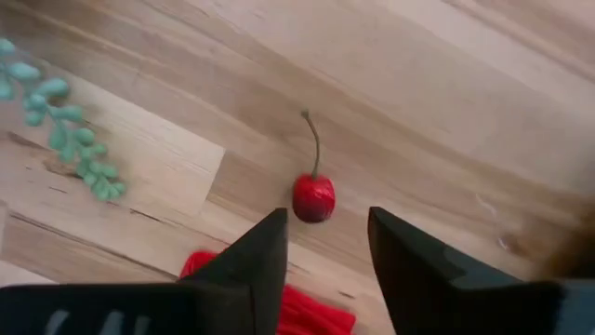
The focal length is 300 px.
The separation between the fingertips and the small glossy red cherry at (312, 197) measures 2.9 cm.
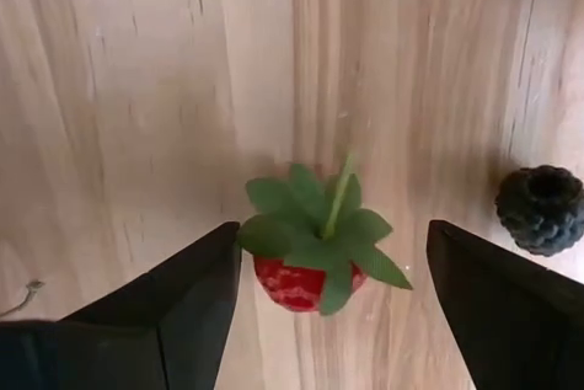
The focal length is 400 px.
The separation between the fingertips and the dark berry measures 5.4 cm.
